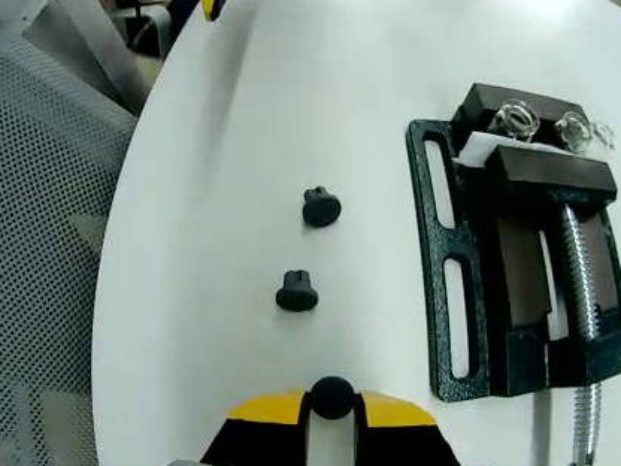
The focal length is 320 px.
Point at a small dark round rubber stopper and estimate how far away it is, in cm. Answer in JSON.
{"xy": [323, 206], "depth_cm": 14.8}
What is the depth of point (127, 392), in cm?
13.1
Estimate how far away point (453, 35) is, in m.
0.214
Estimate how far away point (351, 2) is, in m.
0.234
